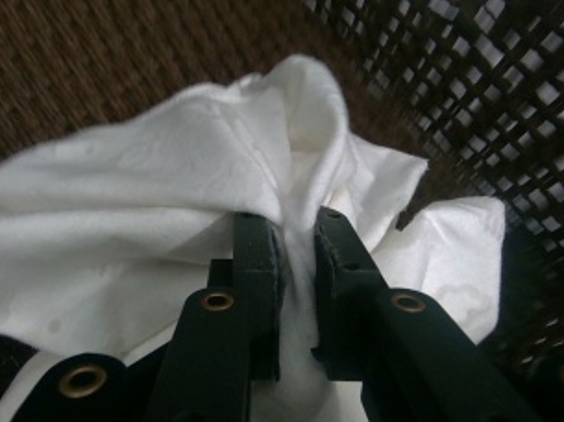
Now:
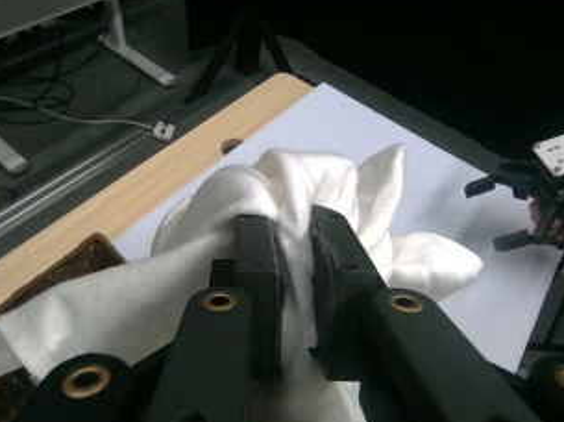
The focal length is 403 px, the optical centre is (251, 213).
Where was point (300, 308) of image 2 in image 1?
moved
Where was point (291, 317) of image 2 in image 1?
moved
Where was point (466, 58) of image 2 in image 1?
out of view
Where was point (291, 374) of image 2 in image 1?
moved
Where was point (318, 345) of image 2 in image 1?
on the gripper
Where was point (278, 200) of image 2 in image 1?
moved
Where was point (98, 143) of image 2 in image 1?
out of view
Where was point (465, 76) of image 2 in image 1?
out of view
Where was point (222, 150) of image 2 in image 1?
out of view
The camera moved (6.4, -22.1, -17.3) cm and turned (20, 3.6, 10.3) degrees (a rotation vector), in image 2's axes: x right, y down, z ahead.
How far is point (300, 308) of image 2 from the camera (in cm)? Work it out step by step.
In image 1: it moved, so can't triangulate
Depth: about 9.2 cm
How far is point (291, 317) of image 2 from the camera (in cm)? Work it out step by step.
In image 1: it moved, so can't triangulate
Depth: about 9.2 cm
